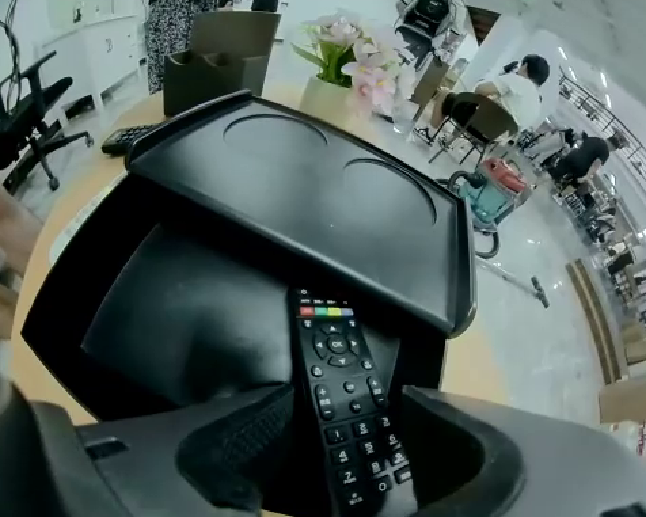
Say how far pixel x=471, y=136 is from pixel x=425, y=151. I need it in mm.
roughly 427 millimeters
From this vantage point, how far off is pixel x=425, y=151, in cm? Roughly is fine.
roughly 160 centimeters
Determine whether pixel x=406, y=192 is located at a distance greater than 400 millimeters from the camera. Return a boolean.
false
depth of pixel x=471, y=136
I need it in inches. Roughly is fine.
roughly 48 inches
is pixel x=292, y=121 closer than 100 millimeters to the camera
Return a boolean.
false
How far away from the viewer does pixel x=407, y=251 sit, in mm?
roughly 121 millimeters
